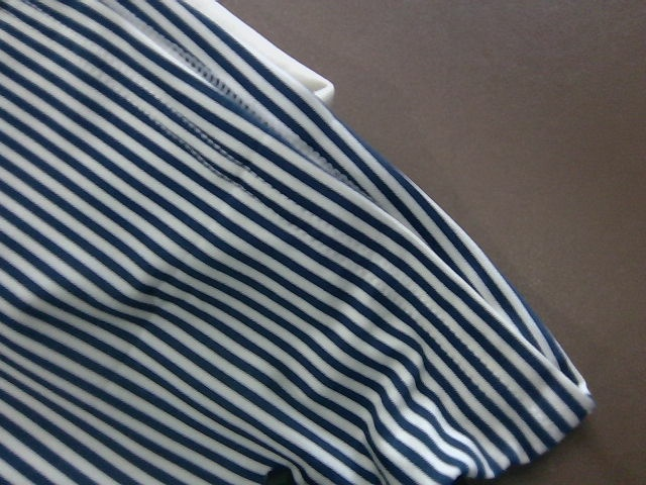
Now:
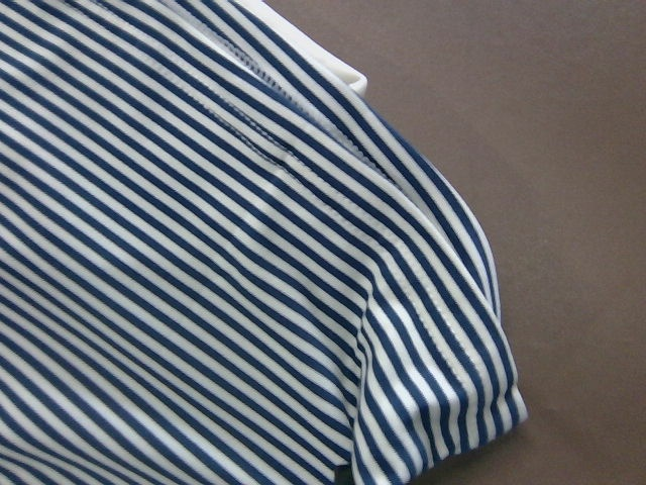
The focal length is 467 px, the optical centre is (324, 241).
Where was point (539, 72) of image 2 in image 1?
[529, 94]
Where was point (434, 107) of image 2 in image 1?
[414, 133]
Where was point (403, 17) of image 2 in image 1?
[378, 33]
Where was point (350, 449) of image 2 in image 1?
out of view
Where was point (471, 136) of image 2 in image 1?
[456, 165]
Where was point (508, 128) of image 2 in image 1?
[496, 156]
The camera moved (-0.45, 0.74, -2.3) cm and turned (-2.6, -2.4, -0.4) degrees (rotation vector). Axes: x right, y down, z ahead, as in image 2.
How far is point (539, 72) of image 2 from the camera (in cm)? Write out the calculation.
Same point in image 1: (529, 94)
Lens distortion: small
Corrected for the turn = (529, 94) rotated by (2.6, 2.4, 0.4) degrees = (557, 69)
Parallax in x = 557 − 539 = 18 px
Pixels from centre = 557 − 324 = 233 px
Depth = (focal length × move right − pixels from centre × move ahead) ÷ parallax = (467 × (-0.45) − 233 × (-2.3)) ÷ 18 = (-210.15 − (-535.9)) ÷ 18 = 325.75 ÷ 18 = 18.1 cm
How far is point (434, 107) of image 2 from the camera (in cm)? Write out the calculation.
Same point in image 1: (414, 133)
Lens distortion: small
Corrected for the turn = (414, 133) rotated by (2.6, 2.4, 0.4) degrees = (436, 110)
Parallax in y = 110 − 107 = 3 px, too small to triangulate
Depth ≈ 18.0 cm
